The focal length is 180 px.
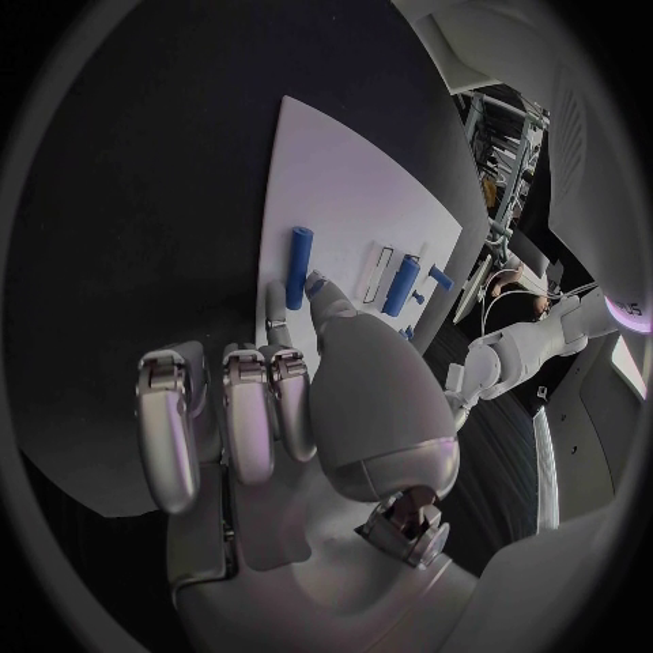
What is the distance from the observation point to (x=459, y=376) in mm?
309

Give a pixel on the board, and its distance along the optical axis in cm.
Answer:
[354, 191], 12.8 cm

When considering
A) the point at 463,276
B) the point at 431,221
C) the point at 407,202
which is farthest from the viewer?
the point at 463,276

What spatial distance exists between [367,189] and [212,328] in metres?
0.152

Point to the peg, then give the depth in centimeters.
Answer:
(299, 260), 11.7 centimeters

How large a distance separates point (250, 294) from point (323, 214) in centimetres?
7.1

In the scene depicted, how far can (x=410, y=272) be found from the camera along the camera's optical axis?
190mm

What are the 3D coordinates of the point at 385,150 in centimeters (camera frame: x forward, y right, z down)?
(12.3, 5.4, -11.9)

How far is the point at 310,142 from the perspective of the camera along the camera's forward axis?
9.1 cm

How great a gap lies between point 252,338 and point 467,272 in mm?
724

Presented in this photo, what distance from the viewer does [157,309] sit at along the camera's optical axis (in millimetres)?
90

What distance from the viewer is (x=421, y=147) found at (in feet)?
0.457

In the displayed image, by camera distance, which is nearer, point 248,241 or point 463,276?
point 248,241

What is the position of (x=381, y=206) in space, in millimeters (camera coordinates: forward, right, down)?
(152, 56, -90)

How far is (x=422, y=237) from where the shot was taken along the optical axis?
218 mm

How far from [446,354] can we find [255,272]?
7.537ft

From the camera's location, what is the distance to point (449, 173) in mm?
187

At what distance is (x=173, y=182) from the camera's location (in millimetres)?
65

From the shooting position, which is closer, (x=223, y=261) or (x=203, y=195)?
(x=203, y=195)
